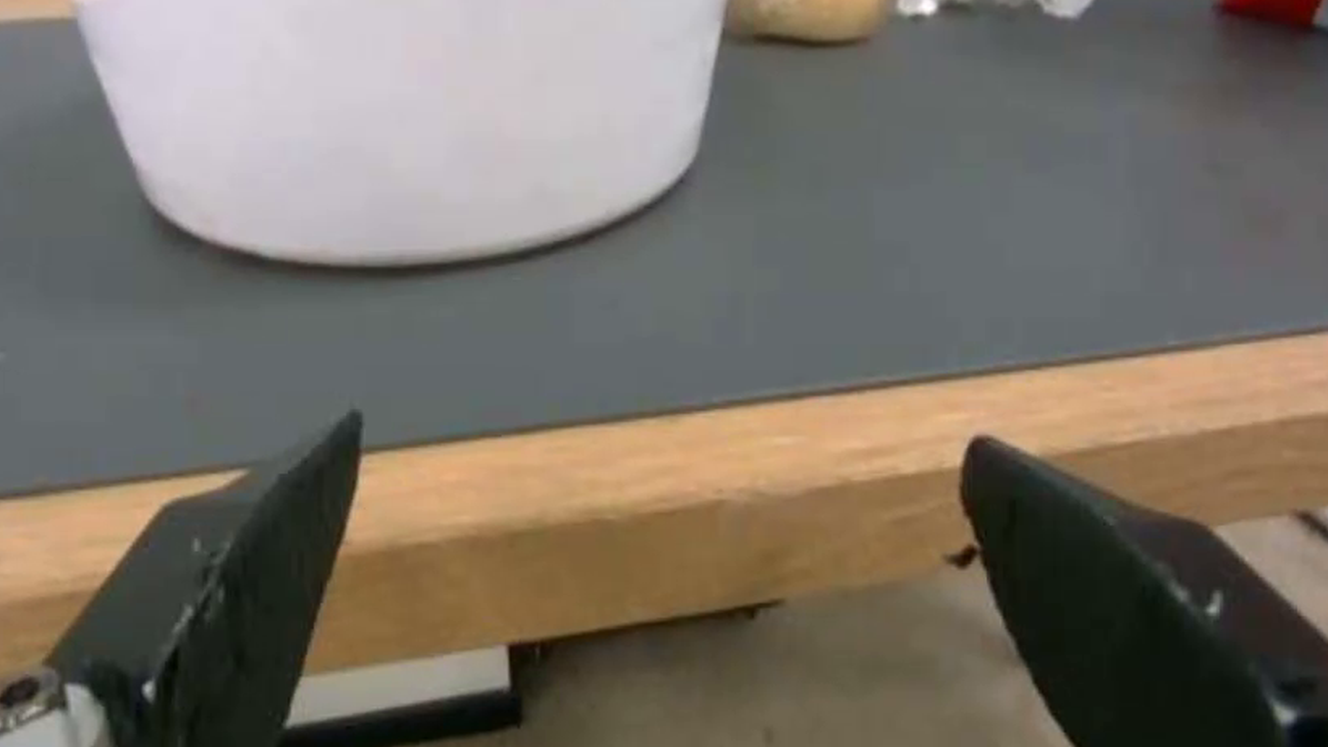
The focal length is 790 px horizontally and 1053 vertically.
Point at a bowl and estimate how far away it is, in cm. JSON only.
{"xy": [406, 55], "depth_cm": 17.7}
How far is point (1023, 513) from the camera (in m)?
0.107
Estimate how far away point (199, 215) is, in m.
0.212
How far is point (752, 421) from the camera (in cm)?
16.5
